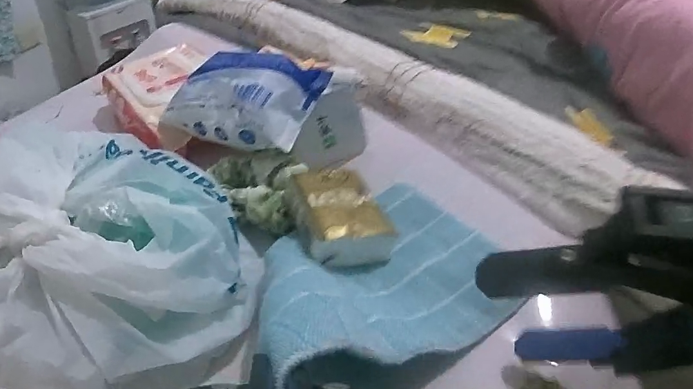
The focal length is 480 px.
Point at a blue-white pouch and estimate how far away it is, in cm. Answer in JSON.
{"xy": [252, 104], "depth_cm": 34.2}
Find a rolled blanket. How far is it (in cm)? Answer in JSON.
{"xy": [400, 84], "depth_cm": 42.7}
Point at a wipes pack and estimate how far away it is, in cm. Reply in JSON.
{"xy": [149, 84], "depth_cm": 45.4}
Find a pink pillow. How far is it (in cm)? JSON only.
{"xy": [658, 39], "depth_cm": 32.3}
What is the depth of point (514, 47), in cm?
49.9
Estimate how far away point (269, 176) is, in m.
0.347
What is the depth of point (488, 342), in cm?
26.2
